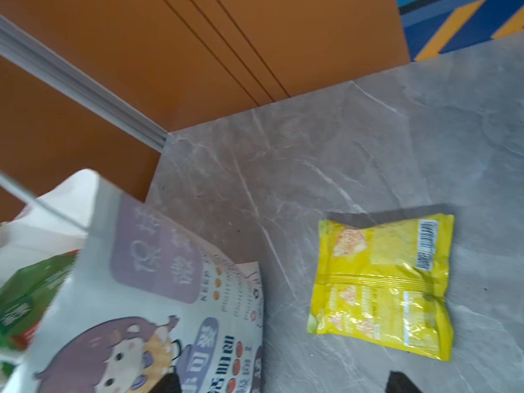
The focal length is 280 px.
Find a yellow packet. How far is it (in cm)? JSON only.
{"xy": [380, 284], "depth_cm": 27.8}
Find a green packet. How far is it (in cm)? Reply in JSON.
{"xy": [20, 302], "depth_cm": 25.7}
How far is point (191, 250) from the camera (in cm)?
25.7
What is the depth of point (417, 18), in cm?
32.8
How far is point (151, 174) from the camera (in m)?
0.744
